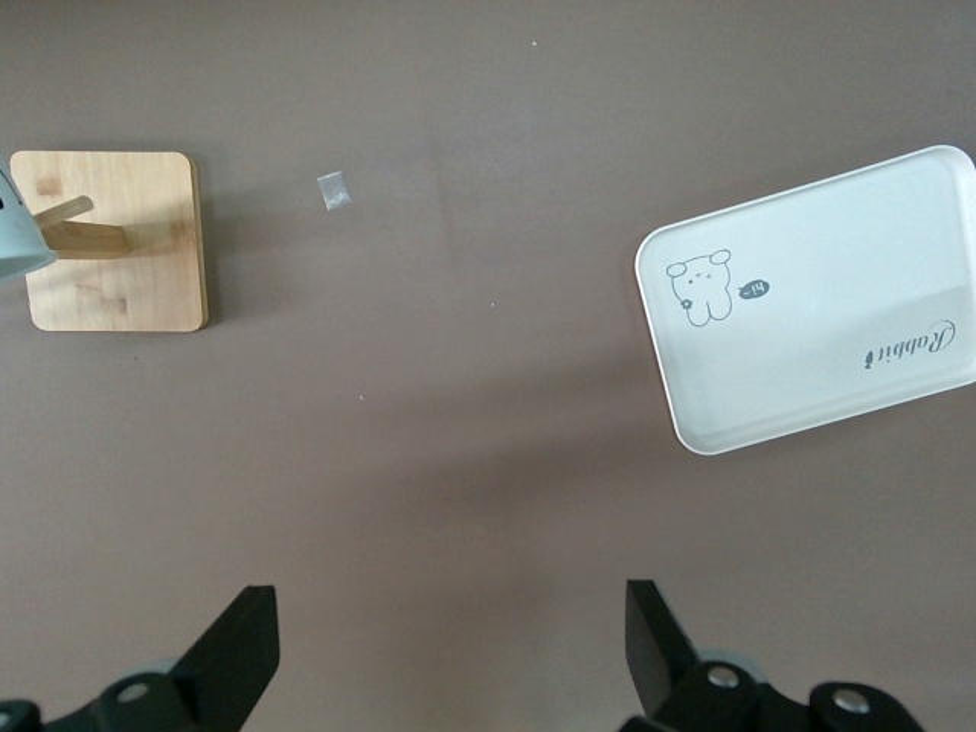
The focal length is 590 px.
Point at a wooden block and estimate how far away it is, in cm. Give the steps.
Pixel: (150, 288)
Edge pixels: (109, 153), (109, 330)
Size in pixels = 330 − 153 = 177 px
True size ≈ 15.9 cm
Distance = focal length × true size ÷ size in pixels = 590 × 15.9 ÷ 177 = 53.0 cm
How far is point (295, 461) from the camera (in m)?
0.577
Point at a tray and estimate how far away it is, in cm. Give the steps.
Pixel: (809, 305)
Edge pixels: (794, 189), (857, 413)
Size in pixels = √((857 − 794)² + (413 − 189)²) = 233 px
True size ≈ 21.9 cm
Distance = focal length × true size ÷ size in pixels = 590 × 21.9 ÷ 233 = 55.5 cm
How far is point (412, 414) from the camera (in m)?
0.567
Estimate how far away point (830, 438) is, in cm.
56.5
